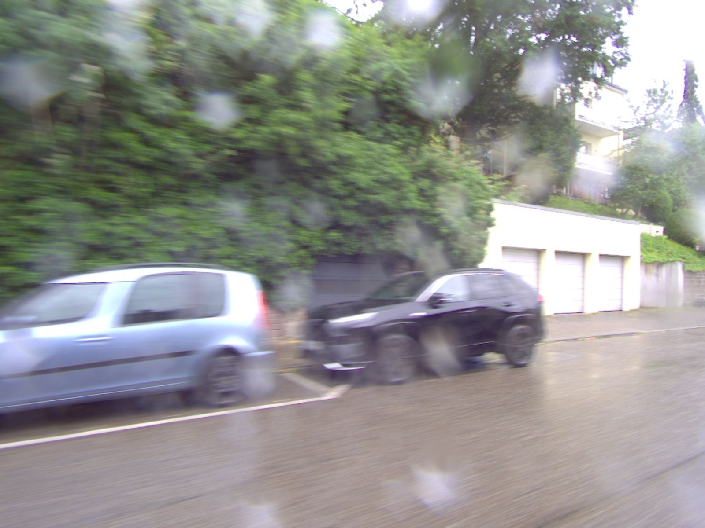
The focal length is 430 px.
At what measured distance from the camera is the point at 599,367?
7774 millimetres

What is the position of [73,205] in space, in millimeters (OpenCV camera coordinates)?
(-5075, -1020, 7666)

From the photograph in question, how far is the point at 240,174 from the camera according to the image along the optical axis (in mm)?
9261

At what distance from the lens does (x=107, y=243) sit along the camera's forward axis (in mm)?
7743

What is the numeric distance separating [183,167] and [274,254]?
8.40 ft

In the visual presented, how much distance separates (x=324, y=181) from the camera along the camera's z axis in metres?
9.99

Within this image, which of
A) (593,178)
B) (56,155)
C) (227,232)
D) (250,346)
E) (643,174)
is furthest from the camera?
(593,178)

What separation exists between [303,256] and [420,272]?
4.11m

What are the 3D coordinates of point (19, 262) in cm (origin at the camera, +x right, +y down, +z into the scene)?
(-573, -3, 721)

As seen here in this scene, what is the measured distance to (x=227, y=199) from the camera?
922 centimetres

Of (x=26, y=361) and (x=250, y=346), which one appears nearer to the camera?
(x=26, y=361)

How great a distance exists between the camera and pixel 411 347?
21.1 feet

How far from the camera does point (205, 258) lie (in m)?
9.03

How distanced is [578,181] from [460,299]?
104 ft

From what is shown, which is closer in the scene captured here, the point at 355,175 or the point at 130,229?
the point at 130,229

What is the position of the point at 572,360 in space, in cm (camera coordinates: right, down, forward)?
(417, 176, 843)

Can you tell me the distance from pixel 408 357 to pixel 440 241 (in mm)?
6283

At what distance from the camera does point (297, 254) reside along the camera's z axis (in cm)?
1005

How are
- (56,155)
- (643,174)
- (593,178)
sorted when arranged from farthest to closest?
(593,178), (643,174), (56,155)

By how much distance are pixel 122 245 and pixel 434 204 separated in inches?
300

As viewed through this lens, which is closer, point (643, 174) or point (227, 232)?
point (227, 232)

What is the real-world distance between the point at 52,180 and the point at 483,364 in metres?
8.30

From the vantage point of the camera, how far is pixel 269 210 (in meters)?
9.53
